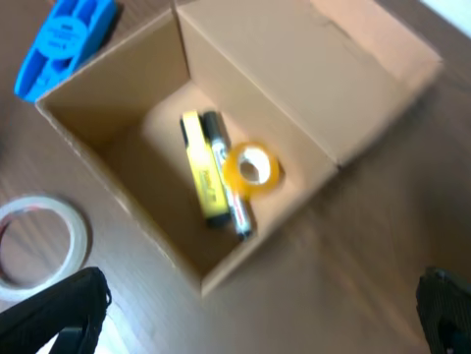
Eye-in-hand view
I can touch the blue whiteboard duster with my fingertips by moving 0.201 m to the left, 0.073 m up and 0.298 m forward.
